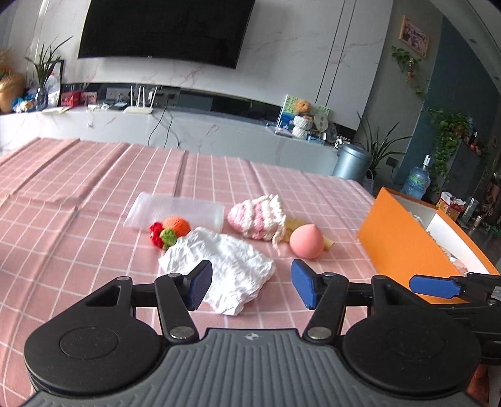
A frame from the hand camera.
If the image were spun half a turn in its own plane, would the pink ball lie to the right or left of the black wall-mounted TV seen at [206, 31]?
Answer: Left.
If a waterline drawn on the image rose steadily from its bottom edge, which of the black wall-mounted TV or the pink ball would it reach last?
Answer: The black wall-mounted TV.
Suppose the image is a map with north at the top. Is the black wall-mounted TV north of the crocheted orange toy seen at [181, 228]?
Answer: Yes.
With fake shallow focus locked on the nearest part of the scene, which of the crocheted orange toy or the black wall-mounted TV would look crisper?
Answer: The crocheted orange toy.
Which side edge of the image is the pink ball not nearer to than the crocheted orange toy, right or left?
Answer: Left.
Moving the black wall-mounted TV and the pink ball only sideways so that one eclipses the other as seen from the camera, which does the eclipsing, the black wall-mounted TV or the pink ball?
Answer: The pink ball.
